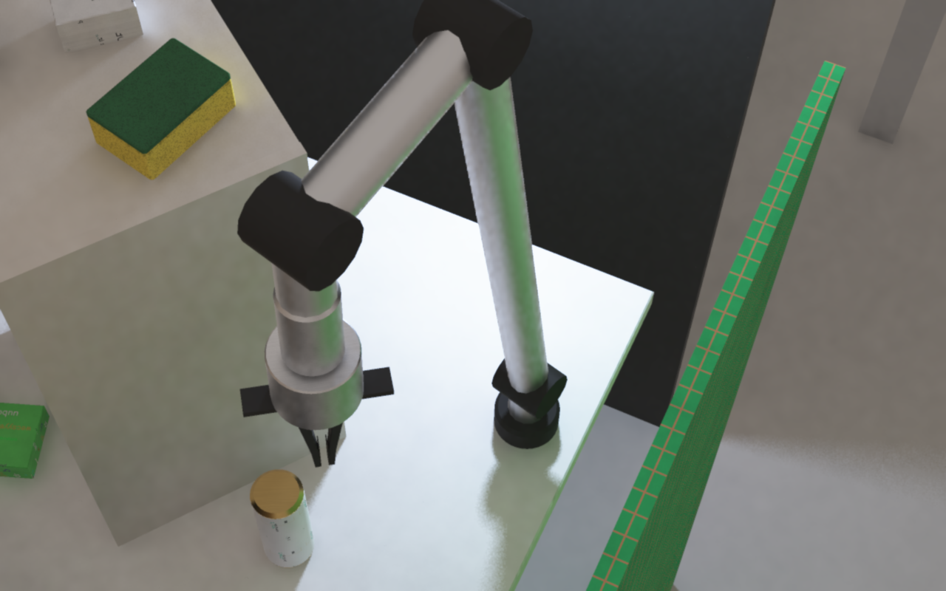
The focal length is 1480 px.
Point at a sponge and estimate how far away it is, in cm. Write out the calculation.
Location: (162, 108)
Opposite edges: (111, 152), (211, 62)
Apparent size = sqrt((211 - 111)^2 + (152 - 62)^2) = 135 px
Real size ≈ 10.8 cm
Distance = focal length * real size / apparent size = 1480 * 10.8 / 135 = 118.4 cm
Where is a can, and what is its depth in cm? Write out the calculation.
Location: (282, 518)
Opposite edges: (257, 525), (308, 512)
Apparent size = sqrt((308 - 257)^2 + (525 - 512)^2) = 53 px
Real size ≈ 5.2 cm
Distance = focal length * real size / apparent size = 1480 * 5.2 / 53 = 145.2 cm
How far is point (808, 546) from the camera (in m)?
2.442
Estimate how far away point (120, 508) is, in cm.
150.0
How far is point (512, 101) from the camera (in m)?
1.069
